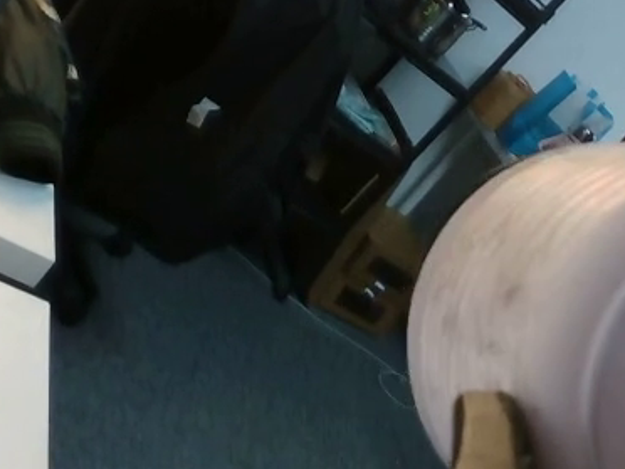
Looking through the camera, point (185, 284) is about 8.2 ft away.
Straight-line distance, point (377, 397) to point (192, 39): 4.4 ft.
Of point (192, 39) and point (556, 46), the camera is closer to point (192, 39).
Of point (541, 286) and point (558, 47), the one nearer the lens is point (541, 286).
